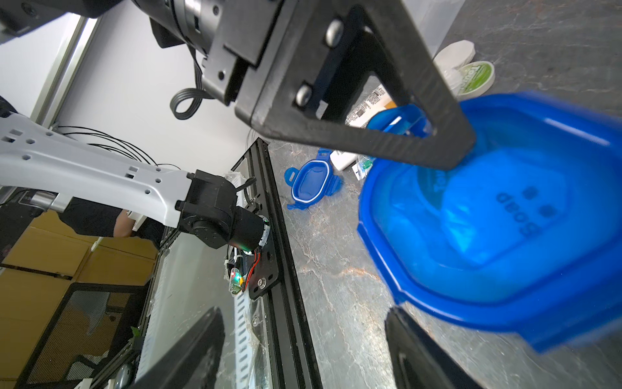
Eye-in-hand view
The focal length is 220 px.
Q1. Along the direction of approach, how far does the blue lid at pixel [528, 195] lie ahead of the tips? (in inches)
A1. 0.2

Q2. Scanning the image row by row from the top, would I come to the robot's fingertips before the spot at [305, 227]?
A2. no

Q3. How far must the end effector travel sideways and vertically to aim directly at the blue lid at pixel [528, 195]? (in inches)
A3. right by 3.1, up by 2.1

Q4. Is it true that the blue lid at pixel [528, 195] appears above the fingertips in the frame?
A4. yes

